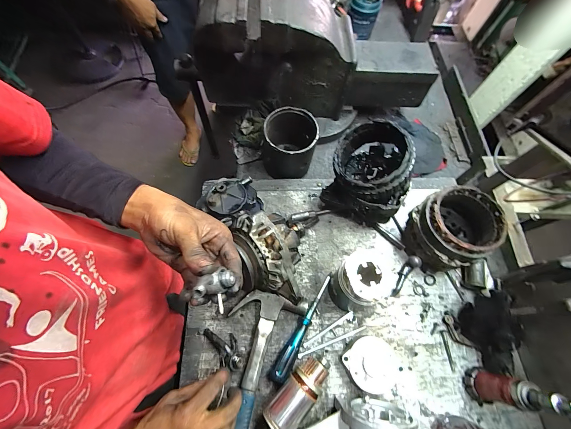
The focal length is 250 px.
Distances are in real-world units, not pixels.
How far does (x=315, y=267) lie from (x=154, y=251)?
291 mm

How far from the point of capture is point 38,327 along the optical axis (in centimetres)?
21.1

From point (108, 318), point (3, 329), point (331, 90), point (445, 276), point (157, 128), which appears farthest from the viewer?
point (157, 128)

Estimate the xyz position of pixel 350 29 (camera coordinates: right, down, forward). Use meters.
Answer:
(0.135, -0.385, 0.527)

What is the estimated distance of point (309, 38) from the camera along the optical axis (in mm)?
428

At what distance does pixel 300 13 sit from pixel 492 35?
2393mm

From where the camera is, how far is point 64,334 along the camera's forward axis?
9.31 inches

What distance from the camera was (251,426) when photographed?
15.50 inches

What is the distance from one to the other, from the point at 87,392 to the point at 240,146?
1.652ft

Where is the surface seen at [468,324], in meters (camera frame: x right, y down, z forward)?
(0.329, 0.197, 0.455)

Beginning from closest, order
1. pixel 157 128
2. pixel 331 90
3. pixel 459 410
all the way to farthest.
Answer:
pixel 459 410 → pixel 331 90 → pixel 157 128

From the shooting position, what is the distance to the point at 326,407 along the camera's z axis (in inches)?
15.85

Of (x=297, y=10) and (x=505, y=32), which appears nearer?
(x=297, y=10)

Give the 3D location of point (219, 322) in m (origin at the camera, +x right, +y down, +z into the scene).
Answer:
(-0.117, 0.190, 0.447)

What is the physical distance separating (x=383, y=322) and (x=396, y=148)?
0.322 m

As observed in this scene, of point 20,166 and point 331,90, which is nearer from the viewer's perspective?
point 20,166

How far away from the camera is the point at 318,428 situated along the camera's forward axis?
35.7 cm

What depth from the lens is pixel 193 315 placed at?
450mm

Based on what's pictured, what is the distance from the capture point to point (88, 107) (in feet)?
5.450

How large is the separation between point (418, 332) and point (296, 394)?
0.796 feet

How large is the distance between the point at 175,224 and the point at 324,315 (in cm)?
31.5

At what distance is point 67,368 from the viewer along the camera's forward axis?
234mm

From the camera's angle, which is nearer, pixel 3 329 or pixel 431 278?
pixel 3 329
